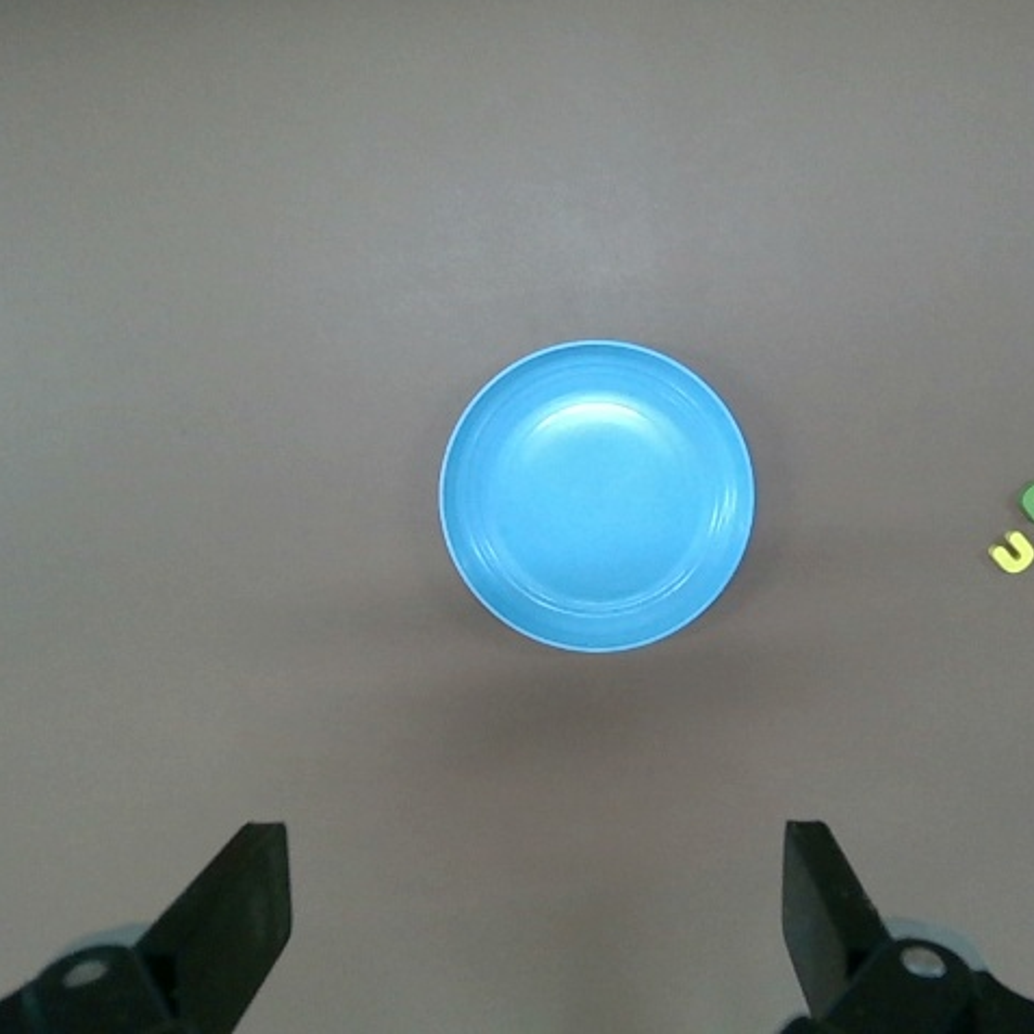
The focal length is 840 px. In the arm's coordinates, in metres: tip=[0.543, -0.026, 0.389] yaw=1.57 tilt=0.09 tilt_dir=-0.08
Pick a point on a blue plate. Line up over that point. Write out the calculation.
Blue plate: pixel (597, 475)
Spot straight below the gripper: (580, 511)
Error right in the image ≈ 0.011 m
Error up in the image ≈ 0.023 m
Image right, in the arm's axes = (cos(yaw), sin(yaw)) = (cos(1.57), sin(1.57)) = (0.001, 1.000)
Image up, in the arm's axes = (-sin(yaw), cos(yaw)) = (-1.000, 0.001)
Move = error right · image right + error up · image up = 0.011 · (0.001, 1.000) + 0.023 · (-1.000, 0.001) = (-0.023, 0.011) m
Goal = tip + move = (0.543, -0.026) + (-0.023, 0.011) = (0.520, -0.015) m
Distance to move = √((-0.023)² + 0.011²) = 0.025 m
Lined up before moving (within 0.02 m)? 0.025 ≥ 0.02, so no
